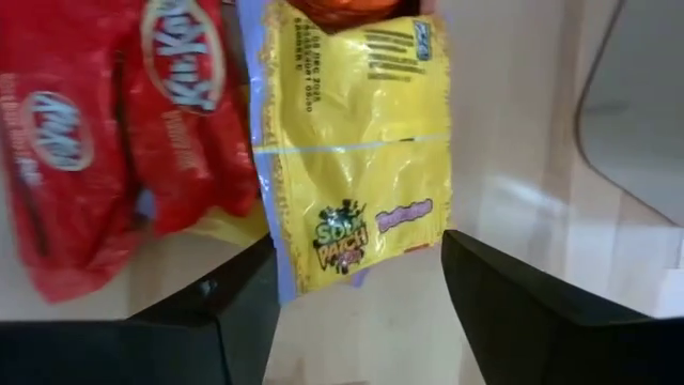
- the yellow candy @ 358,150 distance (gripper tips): 3.2cm.
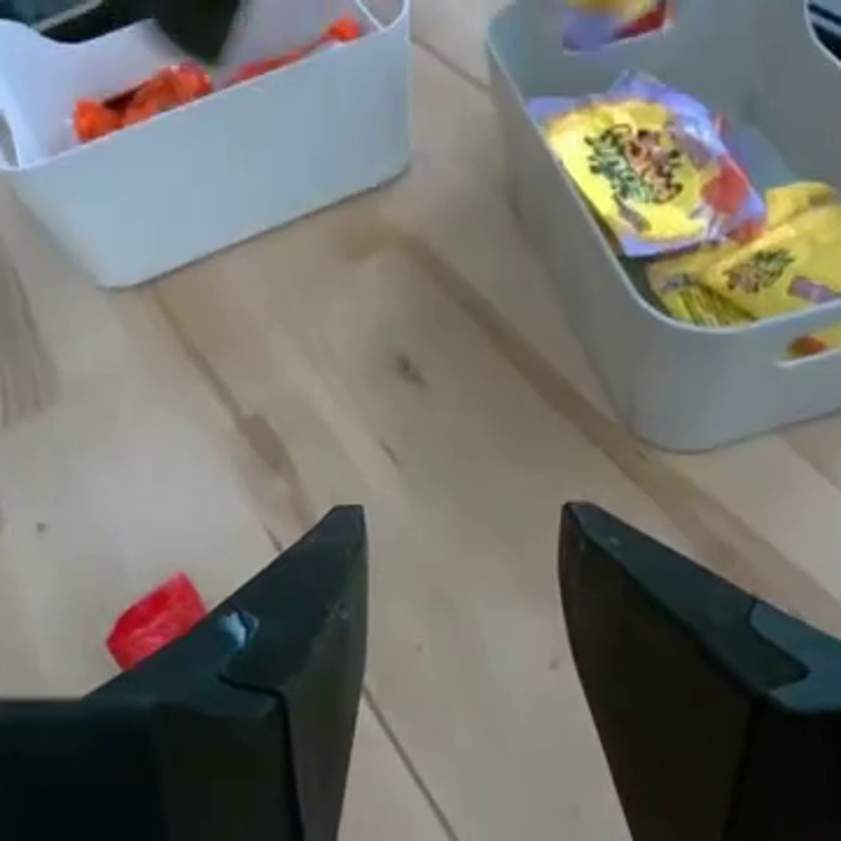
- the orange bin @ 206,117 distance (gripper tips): 26.7cm.
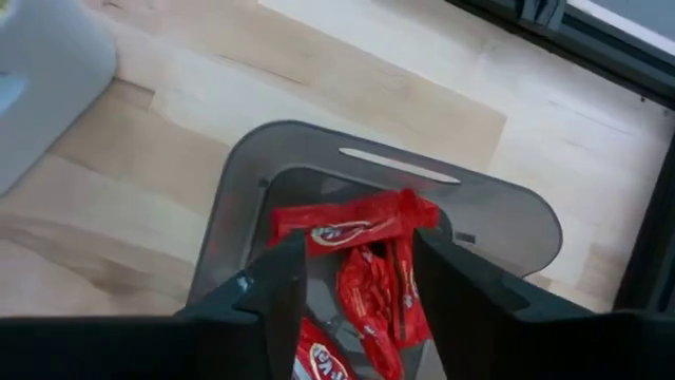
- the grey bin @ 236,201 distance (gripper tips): 6.2cm.
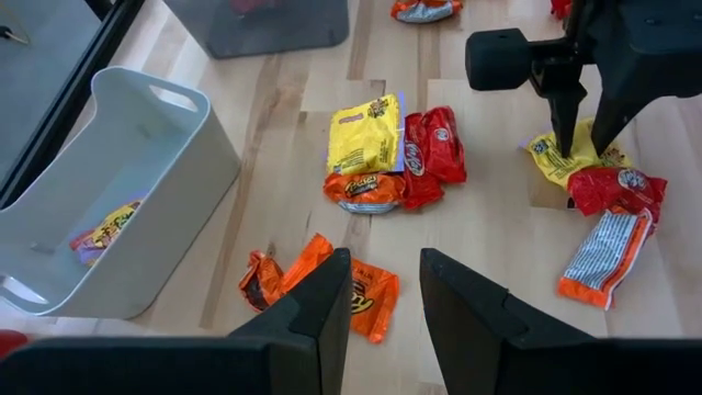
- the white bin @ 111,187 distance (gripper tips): 35.9cm.
